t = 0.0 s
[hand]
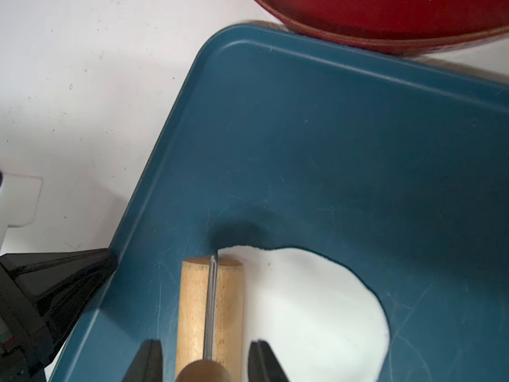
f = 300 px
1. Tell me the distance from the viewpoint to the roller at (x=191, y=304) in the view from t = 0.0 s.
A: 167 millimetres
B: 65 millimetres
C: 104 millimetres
A
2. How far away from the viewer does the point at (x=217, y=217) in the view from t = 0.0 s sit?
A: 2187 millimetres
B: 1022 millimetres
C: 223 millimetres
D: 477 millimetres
C
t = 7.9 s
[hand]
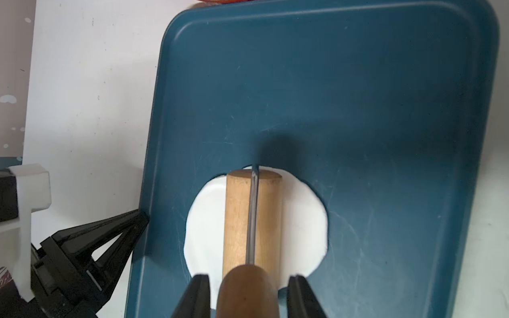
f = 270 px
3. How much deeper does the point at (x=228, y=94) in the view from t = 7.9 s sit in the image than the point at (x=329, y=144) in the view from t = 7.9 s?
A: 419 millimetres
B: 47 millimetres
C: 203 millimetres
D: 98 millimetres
B
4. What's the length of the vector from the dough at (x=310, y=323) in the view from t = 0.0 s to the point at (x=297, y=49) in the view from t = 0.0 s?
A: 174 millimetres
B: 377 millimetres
A
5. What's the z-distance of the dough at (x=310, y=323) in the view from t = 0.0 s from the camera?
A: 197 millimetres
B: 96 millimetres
A
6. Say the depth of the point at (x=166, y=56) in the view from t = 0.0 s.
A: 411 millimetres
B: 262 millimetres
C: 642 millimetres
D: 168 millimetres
B
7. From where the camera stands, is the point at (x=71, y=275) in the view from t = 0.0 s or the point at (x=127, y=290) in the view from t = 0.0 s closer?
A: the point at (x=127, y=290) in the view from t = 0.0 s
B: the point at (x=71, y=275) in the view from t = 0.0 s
B
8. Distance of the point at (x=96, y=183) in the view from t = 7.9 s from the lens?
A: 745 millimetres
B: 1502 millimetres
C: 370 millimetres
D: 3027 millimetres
C
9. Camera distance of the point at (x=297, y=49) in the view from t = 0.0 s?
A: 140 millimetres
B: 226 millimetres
B
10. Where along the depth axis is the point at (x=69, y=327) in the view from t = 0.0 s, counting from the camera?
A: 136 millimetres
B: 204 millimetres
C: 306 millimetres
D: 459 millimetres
B
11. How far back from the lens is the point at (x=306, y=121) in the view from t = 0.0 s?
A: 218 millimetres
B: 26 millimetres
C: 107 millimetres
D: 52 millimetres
A
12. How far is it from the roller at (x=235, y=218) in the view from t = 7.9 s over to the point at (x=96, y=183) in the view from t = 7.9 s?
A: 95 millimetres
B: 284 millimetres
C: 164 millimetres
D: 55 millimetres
B
